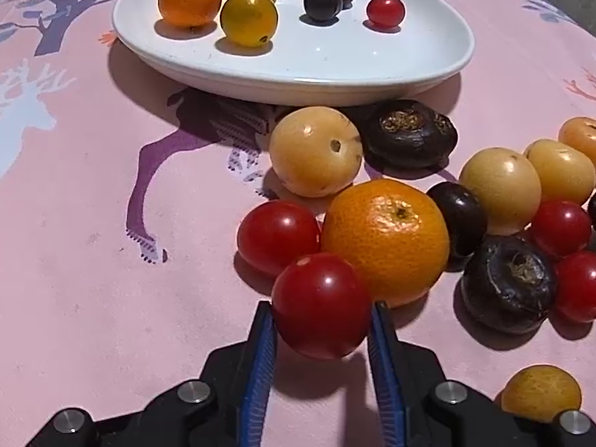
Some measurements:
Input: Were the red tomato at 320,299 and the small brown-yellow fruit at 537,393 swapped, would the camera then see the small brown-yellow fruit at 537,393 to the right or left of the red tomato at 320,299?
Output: Left.
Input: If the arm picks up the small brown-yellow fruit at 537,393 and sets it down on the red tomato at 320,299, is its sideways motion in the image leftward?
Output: Yes.
